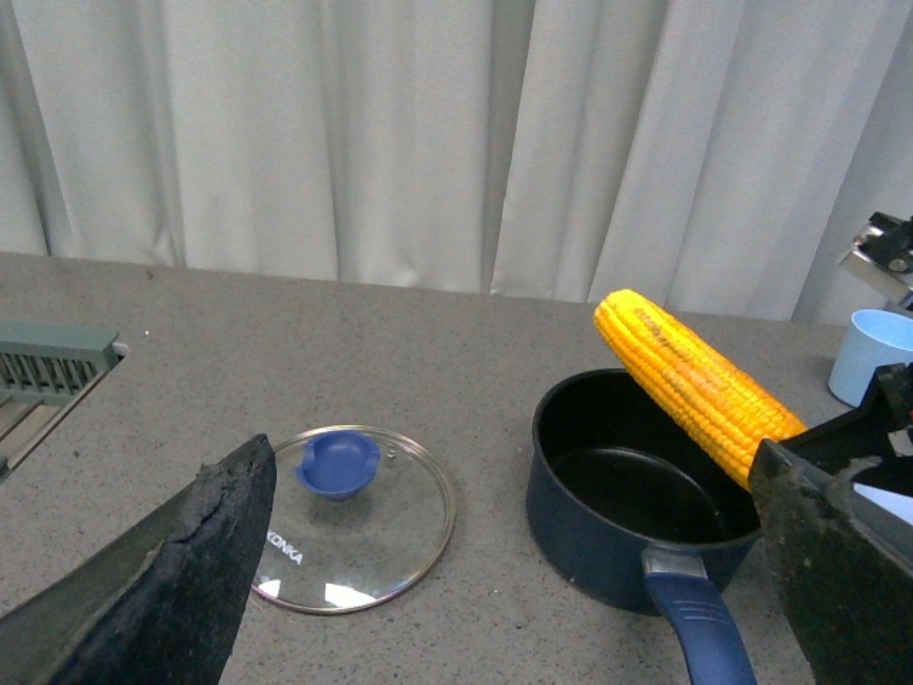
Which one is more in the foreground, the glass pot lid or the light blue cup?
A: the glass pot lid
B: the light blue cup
A
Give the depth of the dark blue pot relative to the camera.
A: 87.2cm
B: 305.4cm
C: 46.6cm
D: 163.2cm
C
